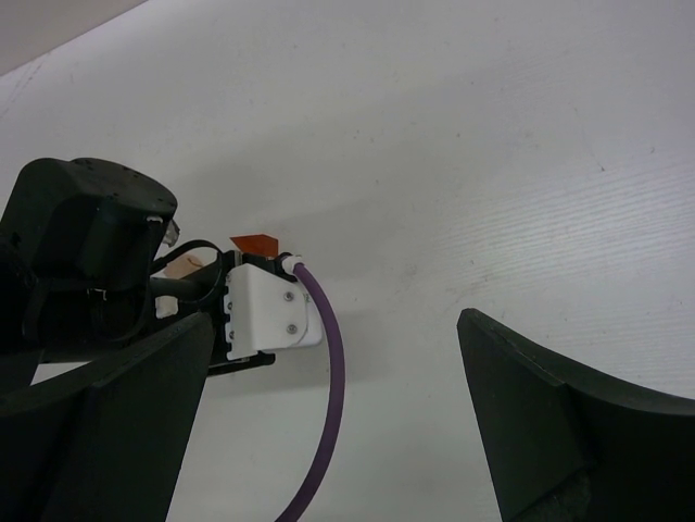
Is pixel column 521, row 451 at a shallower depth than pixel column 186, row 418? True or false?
True.
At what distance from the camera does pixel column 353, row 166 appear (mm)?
432 millimeters.
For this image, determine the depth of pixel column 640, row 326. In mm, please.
323 millimeters.
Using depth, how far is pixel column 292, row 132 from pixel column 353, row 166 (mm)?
87 millimeters.
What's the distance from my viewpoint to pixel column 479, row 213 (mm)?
379 millimeters.
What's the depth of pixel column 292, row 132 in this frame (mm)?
465 millimeters.
